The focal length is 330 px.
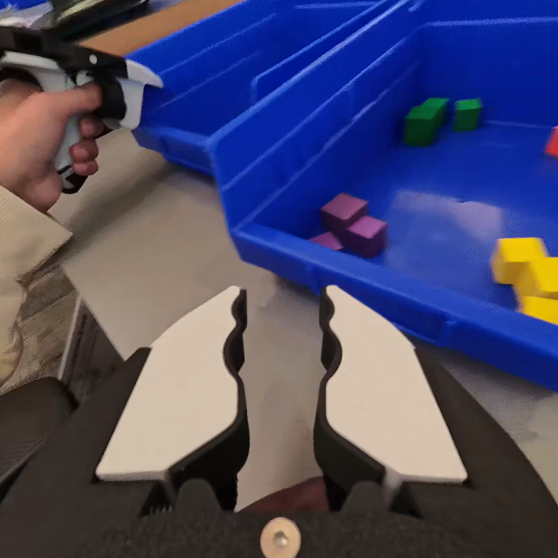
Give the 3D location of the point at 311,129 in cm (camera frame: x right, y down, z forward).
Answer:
(2.3, -10.3, 24.6)

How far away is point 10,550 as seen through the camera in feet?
0.15

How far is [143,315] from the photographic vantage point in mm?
249

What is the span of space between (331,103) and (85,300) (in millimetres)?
248

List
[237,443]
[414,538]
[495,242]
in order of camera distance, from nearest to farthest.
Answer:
1. [414,538]
2. [237,443]
3. [495,242]

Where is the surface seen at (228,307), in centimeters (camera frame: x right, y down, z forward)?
(-1.7, 1.1, 11.1)

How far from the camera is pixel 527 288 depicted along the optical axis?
183 mm

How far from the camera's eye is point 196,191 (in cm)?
36.3

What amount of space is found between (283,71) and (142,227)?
188mm

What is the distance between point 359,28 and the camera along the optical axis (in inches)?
12.71

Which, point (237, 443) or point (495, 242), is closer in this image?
point (237, 443)

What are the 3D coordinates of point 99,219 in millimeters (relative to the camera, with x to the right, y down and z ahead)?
(-191, -60, 362)

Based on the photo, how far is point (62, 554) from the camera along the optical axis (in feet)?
0.15

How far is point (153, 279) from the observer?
27.7 centimetres

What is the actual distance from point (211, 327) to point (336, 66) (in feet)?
0.76

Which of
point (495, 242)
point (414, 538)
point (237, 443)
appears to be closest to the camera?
point (414, 538)

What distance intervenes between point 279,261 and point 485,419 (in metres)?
0.14

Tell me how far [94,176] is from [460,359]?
1.511 ft

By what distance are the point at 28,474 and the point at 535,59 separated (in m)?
0.41

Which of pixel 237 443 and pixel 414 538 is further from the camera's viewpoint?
pixel 237 443

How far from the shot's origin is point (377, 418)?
69 mm

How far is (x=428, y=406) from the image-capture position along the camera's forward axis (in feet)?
0.24
